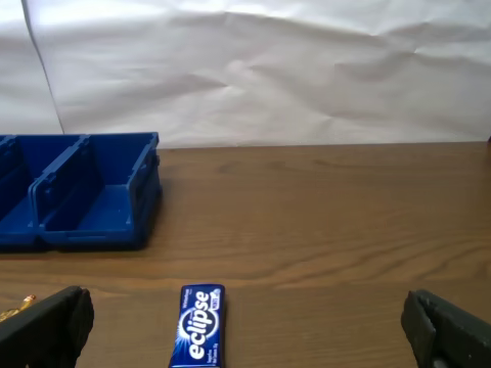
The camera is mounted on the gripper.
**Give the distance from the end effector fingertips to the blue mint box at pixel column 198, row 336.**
17.8 cm

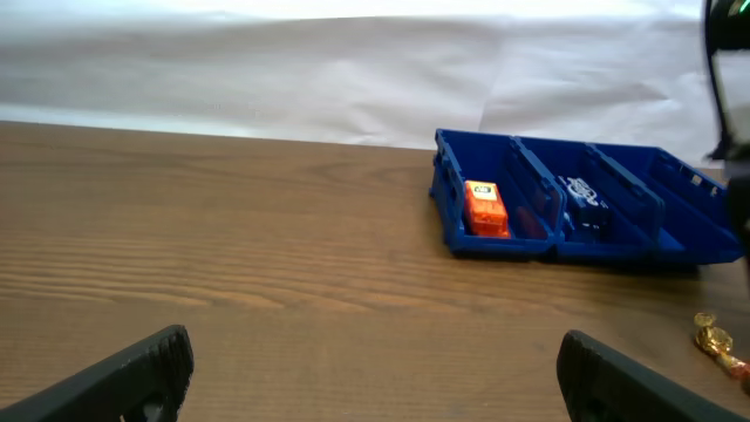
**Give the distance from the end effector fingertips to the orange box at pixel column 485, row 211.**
32.3 cm

